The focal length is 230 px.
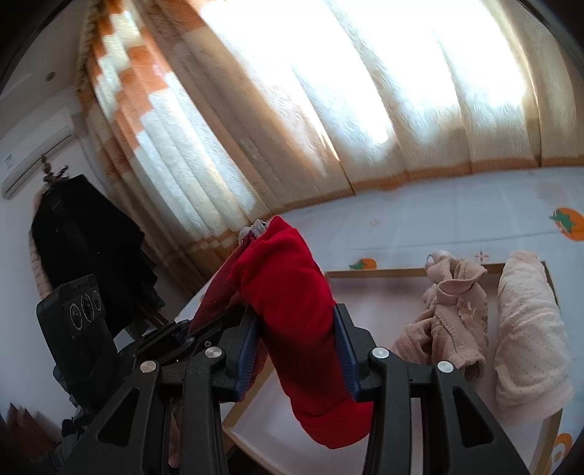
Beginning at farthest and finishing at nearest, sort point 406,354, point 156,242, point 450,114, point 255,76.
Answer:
point 156,242 > point 255,76 > point 450,114 > point 406,354

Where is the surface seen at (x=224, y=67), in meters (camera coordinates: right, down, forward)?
(-0.183, -0.478, 0.427)

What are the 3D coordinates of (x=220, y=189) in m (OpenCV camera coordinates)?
(-0.271, -0.219, 0.778)

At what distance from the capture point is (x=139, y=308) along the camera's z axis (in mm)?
1053

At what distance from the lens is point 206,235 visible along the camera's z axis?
1.058 metres

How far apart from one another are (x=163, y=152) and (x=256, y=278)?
91.7 cm

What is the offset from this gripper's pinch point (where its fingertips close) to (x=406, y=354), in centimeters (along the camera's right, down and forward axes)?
(8.3, 4.2, 1.1)

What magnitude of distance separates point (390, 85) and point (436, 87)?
0.095 metres

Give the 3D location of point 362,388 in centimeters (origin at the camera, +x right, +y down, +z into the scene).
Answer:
(2.2, 4.5, 6.1)

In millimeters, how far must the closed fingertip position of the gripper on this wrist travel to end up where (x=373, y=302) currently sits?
169

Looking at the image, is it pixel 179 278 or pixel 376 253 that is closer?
pixel 376 253

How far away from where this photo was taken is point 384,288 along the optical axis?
0.271 meters

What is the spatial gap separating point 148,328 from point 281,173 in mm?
1217

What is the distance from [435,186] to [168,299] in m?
1.634

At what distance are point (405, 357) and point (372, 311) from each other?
115mm

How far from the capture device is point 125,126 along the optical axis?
78.1 centimetres

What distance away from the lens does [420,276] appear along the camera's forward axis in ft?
0.794

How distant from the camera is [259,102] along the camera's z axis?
47.8 cm

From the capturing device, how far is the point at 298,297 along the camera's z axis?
9.7 centimetres

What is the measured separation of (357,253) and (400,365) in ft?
1.060

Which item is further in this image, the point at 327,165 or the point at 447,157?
the point at 327,165

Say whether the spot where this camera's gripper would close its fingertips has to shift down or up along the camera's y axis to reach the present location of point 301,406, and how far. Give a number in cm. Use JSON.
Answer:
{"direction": "down", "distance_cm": 4.8}

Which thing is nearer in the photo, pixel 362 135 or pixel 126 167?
pixel 362 135

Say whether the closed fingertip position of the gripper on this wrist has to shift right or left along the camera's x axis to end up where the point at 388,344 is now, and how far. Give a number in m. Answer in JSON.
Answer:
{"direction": "right", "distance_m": 0.098}

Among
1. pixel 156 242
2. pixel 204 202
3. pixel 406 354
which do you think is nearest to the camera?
pixel 406 354

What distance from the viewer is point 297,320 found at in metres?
0.095

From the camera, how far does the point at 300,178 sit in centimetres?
62.1
